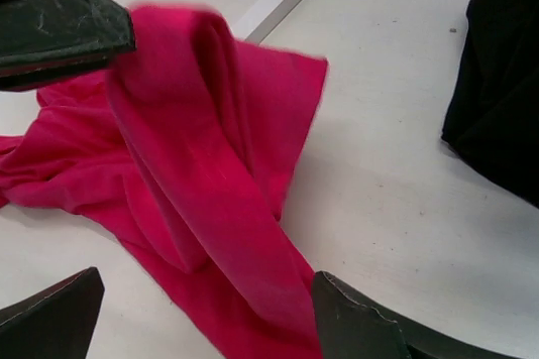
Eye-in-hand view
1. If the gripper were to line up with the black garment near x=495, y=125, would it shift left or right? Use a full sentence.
In the photo, the black garment near x=495, y=125 is found to the right of the gripper.
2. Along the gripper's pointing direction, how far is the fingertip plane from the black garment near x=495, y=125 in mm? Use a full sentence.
For the fingertips to be even with the black garment near x=495, y=125, the arm must advance 149mm.
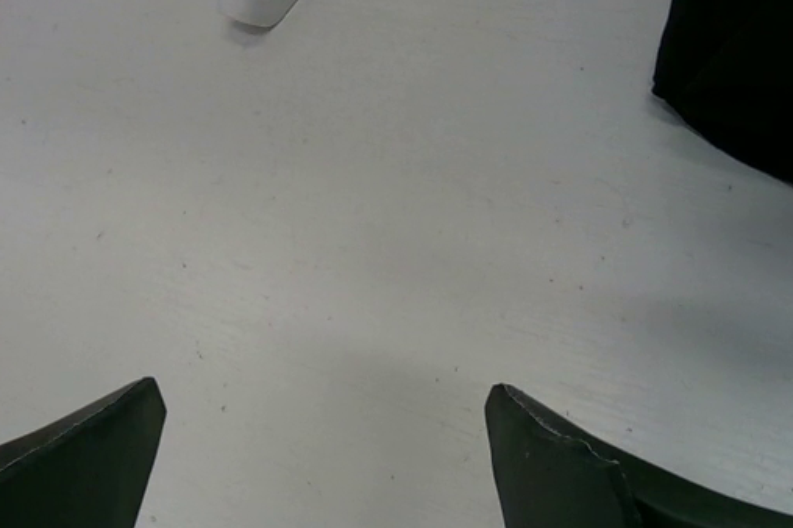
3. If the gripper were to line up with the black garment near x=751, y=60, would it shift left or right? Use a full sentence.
In the photo, the black garment near x=751, y=60 is found to the right of the gripper.
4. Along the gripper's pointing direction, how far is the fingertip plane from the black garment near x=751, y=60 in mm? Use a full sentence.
For the fingertips to be even with the black garment near x=751, y=60, the arm must advance 154mm.
